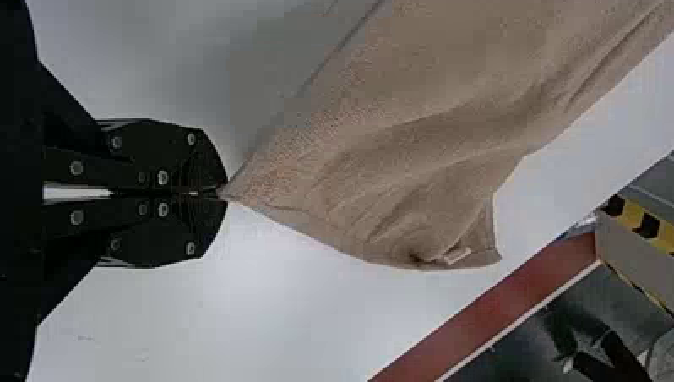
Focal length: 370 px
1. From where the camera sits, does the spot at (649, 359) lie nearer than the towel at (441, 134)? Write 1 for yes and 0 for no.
0
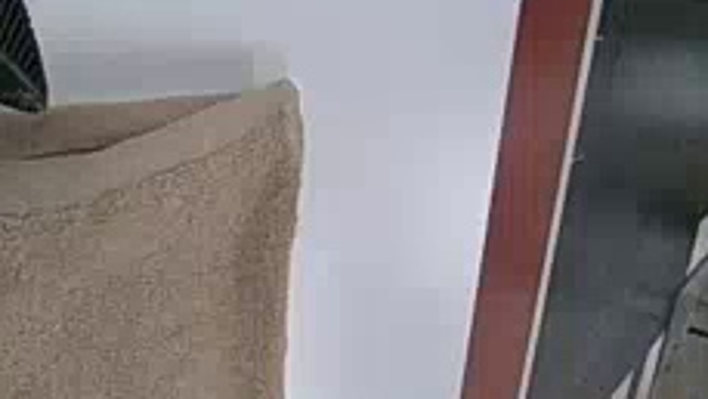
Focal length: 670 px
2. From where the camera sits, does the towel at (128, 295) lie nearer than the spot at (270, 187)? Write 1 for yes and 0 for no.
1
